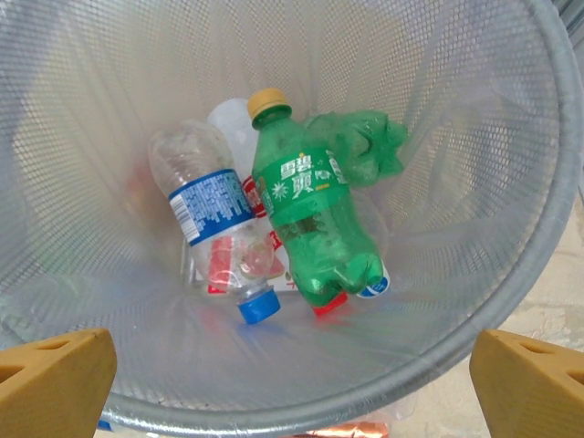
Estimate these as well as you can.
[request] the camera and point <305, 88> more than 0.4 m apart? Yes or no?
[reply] No
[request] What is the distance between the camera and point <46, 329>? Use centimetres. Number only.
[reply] 13.6
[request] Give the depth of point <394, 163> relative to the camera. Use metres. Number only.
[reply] 0.266
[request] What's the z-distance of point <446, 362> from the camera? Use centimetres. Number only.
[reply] 11.1
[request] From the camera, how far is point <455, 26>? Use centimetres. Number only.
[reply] 17.4
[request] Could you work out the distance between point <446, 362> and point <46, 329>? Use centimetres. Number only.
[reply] 14.4
